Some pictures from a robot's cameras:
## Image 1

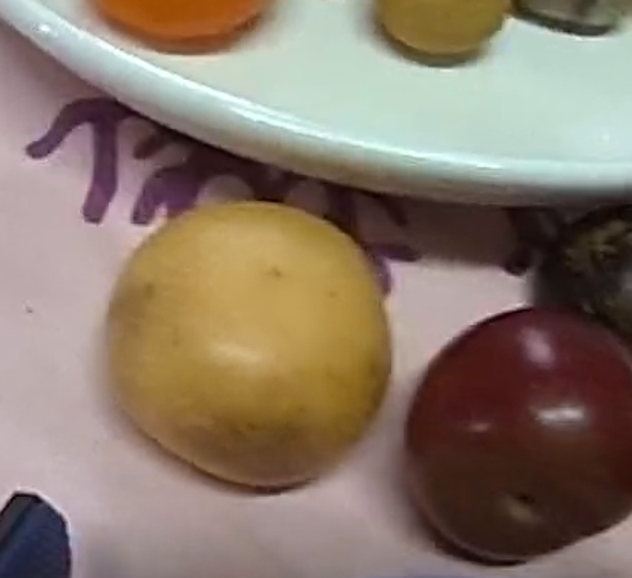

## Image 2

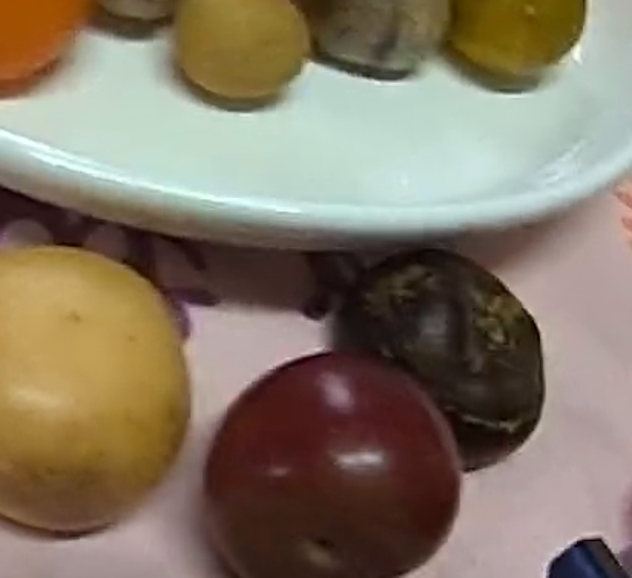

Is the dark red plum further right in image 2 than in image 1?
no
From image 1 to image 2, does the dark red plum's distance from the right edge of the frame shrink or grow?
grow
